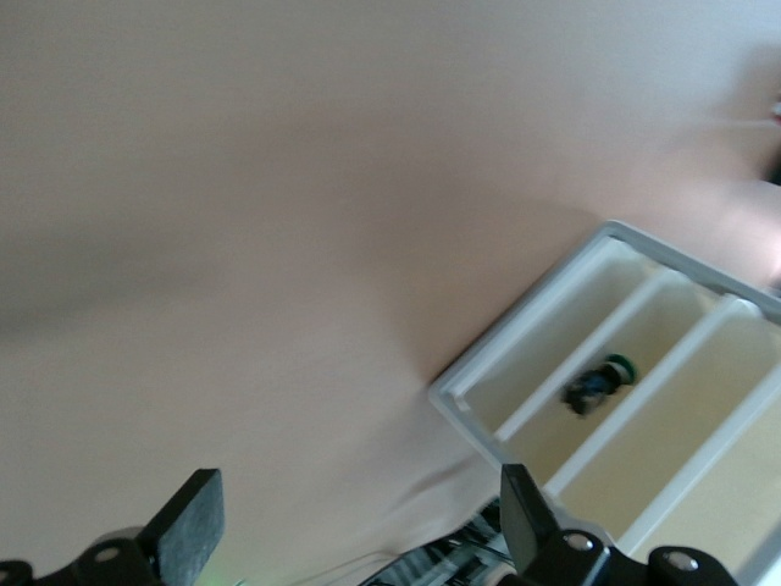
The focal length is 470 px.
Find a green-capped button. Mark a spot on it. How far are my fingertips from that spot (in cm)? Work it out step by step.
Where the fingertips would meet: pixel (364, 477), depth ≈ 16.4 cm
Green-capped button: pixel (594, 380), depth ≈ 50.1 cm
Forward = object depth − fingertip depth = 50.1 − 16.4 = 33.7 cm
Right of the fingertips ≈ 22.4 cm
Down from the fingertips ≈ 2.5 cm
Total distance = √(forward² + right² + down²) = √(33.7² + 22.4² + 2.5²) = 40.5 cm
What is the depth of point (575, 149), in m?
0.418
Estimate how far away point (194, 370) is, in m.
0.314
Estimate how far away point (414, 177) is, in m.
0.329
